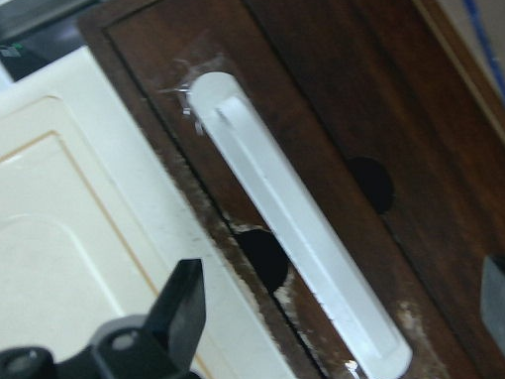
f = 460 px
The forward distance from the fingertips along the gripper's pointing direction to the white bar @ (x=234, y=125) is 0.085 metres.
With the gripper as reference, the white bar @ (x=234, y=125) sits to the left.
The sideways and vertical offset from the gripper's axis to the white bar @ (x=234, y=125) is 0.052 metres to the left and 0.031 metres up.
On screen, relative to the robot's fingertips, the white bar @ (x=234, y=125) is higher.
